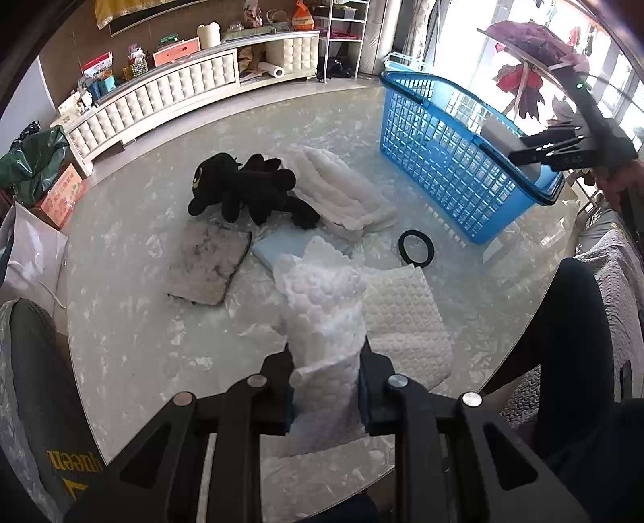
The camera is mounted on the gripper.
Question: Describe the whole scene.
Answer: A gripper reaches over a pale, glossy tabletop where several soft items are laid out beside a plastic basket. A person's dark-clothed leg is at the right, along with a second gripper-like device. Behind the table, a long low cabinet holds assorted household items.

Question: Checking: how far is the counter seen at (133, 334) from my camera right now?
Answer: 0.196 metres

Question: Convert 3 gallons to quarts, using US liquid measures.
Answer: 12 quarts

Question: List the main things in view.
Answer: A black plush toy, white textured cloths, a fuzzy grey item, a black ring, a blue plastic basket, a tufted white cabinet and black gripper jaws are in view.

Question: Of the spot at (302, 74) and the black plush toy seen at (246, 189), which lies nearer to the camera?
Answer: the black plush toy seen at (246, 189)

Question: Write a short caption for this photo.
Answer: A gripper handles a white textured cloth above a table scattered with soft items.

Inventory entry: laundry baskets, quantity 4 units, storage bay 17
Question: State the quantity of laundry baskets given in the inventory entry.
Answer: 4 units

